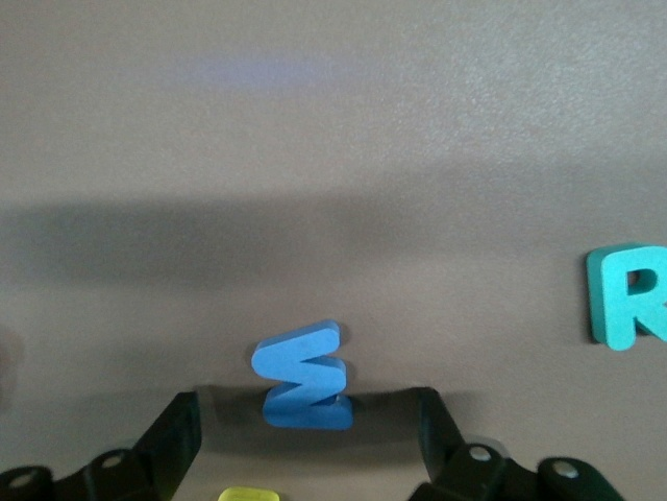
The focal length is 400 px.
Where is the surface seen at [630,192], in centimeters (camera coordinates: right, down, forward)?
(9.6, -1.9, 13.0)

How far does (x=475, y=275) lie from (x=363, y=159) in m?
0.06

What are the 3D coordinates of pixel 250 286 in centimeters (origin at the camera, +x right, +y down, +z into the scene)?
(-3.0, 1.2, 14.1)

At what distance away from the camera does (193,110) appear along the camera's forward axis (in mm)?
130

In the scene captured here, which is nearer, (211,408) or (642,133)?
(642,133)

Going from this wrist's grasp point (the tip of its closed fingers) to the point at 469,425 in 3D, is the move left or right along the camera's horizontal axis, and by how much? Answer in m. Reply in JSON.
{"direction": "right", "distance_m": 0.060}

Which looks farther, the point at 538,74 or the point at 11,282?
the point at 11,282

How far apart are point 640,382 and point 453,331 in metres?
0.07

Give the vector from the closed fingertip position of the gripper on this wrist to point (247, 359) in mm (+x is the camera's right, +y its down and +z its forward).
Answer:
(-21, -21, -17)

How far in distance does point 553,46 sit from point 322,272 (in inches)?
3.99

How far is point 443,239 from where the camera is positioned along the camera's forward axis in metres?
0.14

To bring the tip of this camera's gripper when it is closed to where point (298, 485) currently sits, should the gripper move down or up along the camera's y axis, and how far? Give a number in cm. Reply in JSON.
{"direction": "down", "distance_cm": 3.2}

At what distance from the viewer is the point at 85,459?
15.9 cm

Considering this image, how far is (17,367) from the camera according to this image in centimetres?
15.2

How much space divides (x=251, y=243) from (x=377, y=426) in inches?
3.23

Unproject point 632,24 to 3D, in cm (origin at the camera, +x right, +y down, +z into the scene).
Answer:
(8.9, -6.8, 12.0)

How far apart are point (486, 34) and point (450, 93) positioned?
0.02 metres

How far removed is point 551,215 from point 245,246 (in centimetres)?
10.3

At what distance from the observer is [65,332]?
148mm

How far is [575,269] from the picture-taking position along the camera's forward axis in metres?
0.14

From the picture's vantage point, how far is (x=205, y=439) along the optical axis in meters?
0.15

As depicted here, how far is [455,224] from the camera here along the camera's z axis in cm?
13.4

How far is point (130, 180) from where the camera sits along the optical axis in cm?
13.6

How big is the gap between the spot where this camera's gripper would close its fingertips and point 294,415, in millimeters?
22
